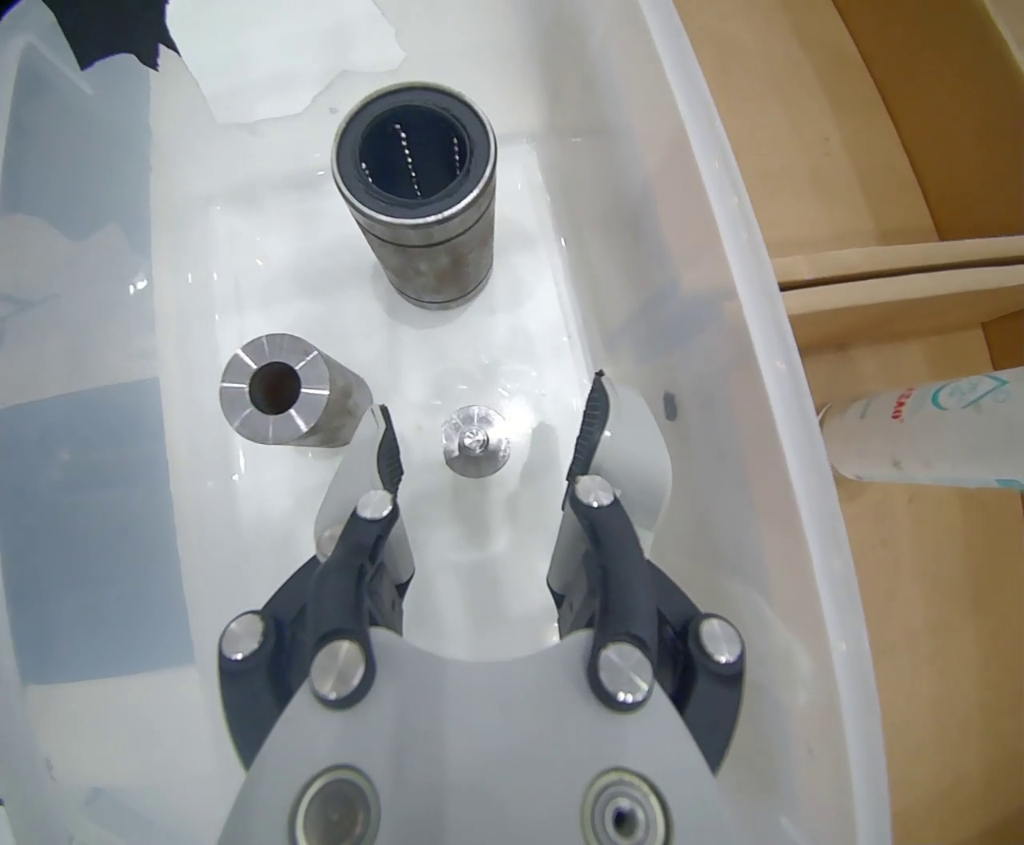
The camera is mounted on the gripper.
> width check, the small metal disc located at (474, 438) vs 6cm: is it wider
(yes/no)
no
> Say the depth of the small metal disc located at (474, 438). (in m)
Roughly 0.173m from the viewpoint.
